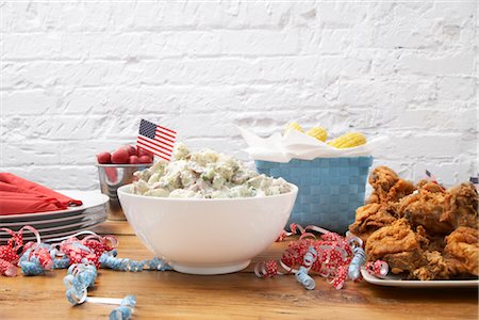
Question: Taking depth into account, what's the distance between the piece of fried chicken at (408, 252) and the white ceramic bowl at (208, 227) in metres? Number only.
Answer: 0.28

Question: Estimate how far from the lens the blue woven basket is. Answer in metres. Number only.
Answer: 1.52

Question: farther from camera: the white ceramic bowl or the spot at (379, 100)?
Answer: spot at (379, 100)

Question: Camera distance of the piece of fried chicken at (408, 252) in metres? Number only.
Answer: 1.15

Question: Guess how far the spot at (455, 159) is from the lens. Answer in metres. Number only.
Answer: 2.21

Question: Give me the direct distance from the blue woven basket at (324, 189) to the spot at (455, 159). Answer in metres. Number only.
Answer: 0.81

Question: Identify whichever of the spot at (402, 141) and the spot at (472, 253) lies farther from the camera.
Answer: spot at (402, 141)

